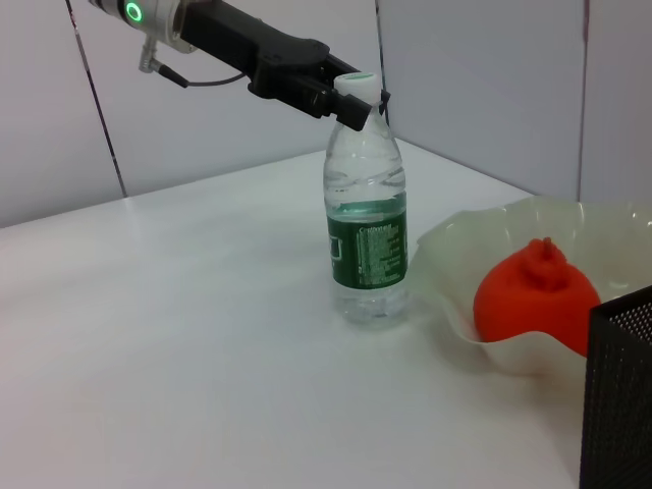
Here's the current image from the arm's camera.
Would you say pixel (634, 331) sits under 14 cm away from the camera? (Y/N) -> N.
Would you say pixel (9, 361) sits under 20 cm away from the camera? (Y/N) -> N.
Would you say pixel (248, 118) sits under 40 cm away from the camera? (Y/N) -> N.
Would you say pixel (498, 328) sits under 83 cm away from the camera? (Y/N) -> Y.
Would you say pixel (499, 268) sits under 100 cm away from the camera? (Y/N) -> Y.
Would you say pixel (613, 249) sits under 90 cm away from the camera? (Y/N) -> Y.
